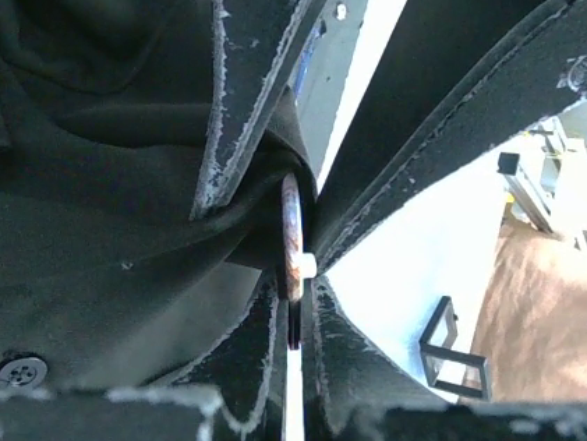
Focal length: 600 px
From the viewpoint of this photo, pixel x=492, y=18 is 83 millimetres away.
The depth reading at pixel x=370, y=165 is 114 millimetres.
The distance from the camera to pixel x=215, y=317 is 357 millimetres.
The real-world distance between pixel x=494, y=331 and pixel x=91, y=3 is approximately 935 millimetres.
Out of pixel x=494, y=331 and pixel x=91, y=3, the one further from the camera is pixel x=494, y=331.
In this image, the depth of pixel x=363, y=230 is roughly 121 millimetres.
